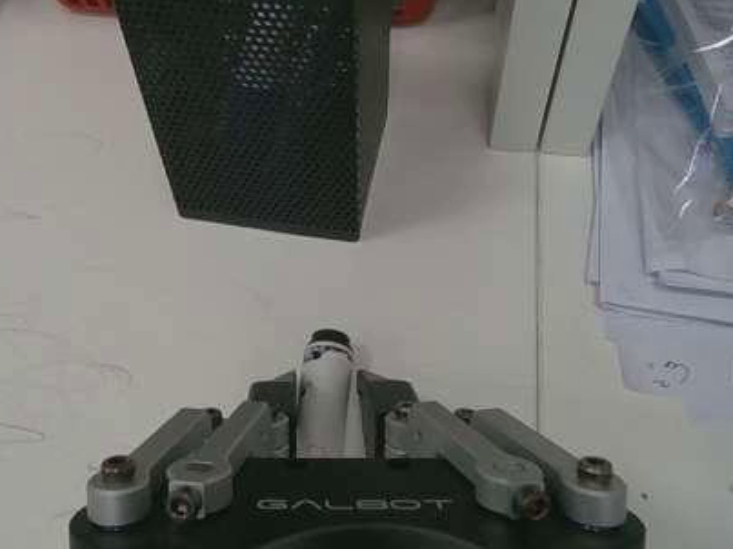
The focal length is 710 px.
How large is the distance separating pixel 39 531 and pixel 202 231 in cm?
11.3

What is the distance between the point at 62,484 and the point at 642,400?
0.573 feet

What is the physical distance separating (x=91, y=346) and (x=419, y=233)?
0.393 feet

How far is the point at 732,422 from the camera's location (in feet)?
0.72

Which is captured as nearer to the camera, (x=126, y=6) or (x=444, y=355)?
(x=126, y=6)

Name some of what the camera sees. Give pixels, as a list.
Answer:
- black mesh pen holder (257, 49)

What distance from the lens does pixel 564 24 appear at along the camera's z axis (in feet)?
0.78

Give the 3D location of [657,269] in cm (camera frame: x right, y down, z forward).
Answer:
(9.4, -0.2, 24.2)

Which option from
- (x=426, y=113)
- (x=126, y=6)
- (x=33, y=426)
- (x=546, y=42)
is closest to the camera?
(x=126, y=6)

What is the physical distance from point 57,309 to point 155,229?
0.04 m

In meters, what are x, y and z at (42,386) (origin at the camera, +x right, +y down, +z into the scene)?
(-0.105, 0.036, 0.223)

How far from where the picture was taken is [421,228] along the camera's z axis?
0.26m

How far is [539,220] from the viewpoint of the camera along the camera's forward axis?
0.26m

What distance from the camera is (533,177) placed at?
0.27 metres

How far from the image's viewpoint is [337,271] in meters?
0.25

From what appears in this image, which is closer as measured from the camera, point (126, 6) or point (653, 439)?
point (126, 6)

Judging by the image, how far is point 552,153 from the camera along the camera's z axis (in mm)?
280

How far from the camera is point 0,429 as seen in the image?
215 mm
